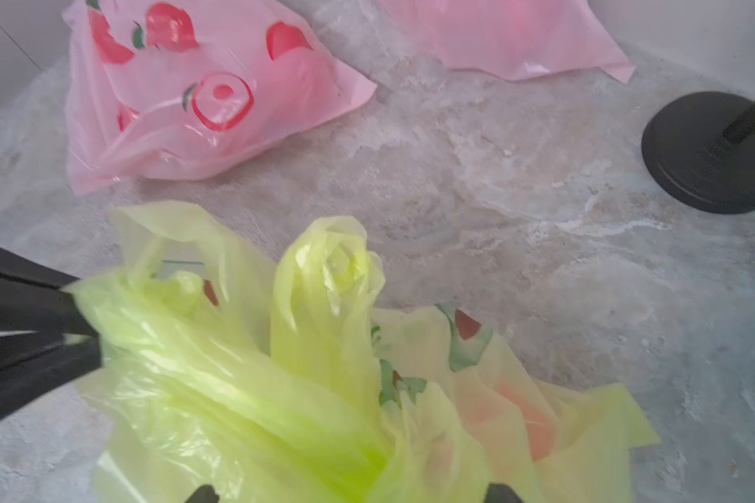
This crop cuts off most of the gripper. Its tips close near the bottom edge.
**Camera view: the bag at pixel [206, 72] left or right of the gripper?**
Left!

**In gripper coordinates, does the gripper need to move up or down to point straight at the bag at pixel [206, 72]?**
Up.

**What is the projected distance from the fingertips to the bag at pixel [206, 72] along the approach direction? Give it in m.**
0.312 m forward.

